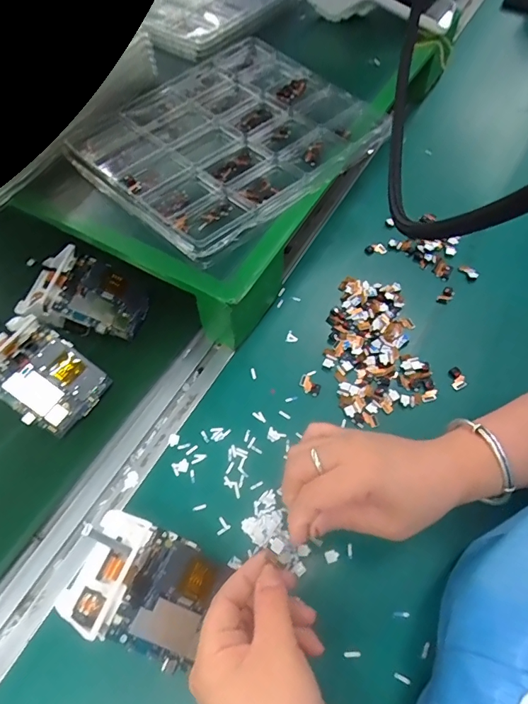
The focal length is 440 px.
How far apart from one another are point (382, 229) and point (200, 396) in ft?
1.003

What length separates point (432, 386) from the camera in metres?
0.423

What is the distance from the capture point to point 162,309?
47.0 cm

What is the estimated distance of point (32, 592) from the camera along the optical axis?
0.343 m

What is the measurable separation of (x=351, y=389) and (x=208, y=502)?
164 millimetres

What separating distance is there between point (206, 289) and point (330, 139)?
228 millimetres

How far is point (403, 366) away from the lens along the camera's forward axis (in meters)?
0.432

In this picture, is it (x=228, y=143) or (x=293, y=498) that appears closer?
(x=293, y=498)

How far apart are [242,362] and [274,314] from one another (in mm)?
68

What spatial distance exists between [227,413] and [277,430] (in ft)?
0.159

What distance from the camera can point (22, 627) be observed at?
327mm

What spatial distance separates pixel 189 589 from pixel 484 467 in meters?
0.218

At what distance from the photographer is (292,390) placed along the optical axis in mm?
423

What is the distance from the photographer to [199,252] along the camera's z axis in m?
0.380

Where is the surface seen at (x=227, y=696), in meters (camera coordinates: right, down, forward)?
(-0.019, 0.175, 0.224)

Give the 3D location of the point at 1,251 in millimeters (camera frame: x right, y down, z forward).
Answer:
(-348, -134, 585)

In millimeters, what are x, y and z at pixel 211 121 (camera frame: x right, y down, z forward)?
(-57, -250, 479)

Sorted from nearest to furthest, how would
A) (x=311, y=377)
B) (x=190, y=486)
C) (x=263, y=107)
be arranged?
(x=190, y=486)
(x=311, y=377)
(x=263, y=107)

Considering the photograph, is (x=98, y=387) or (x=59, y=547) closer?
(x=59, y=547)

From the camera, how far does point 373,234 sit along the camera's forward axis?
533 millimetres

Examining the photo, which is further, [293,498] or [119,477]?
[119,477]

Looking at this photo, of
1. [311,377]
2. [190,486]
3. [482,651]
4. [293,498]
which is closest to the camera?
[482,651]

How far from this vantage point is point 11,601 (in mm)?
341
